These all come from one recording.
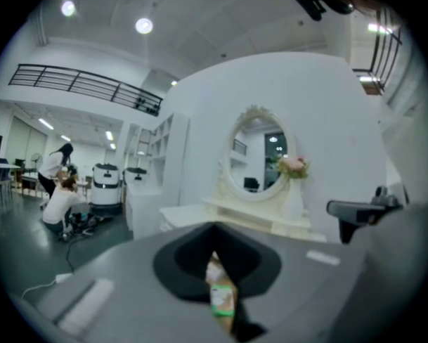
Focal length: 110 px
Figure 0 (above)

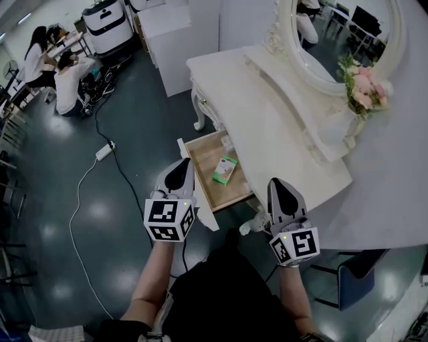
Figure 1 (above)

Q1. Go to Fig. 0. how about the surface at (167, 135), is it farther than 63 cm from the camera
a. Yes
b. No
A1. a

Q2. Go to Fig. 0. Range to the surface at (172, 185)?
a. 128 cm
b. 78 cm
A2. a

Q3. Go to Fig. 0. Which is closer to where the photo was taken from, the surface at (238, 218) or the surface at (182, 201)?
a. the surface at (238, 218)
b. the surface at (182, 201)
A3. a

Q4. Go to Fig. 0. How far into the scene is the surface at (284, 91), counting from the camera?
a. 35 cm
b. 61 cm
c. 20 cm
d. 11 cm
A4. b

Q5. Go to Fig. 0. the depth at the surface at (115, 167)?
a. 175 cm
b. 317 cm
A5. a

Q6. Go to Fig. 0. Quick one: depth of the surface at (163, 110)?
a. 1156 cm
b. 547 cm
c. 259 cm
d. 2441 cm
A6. c

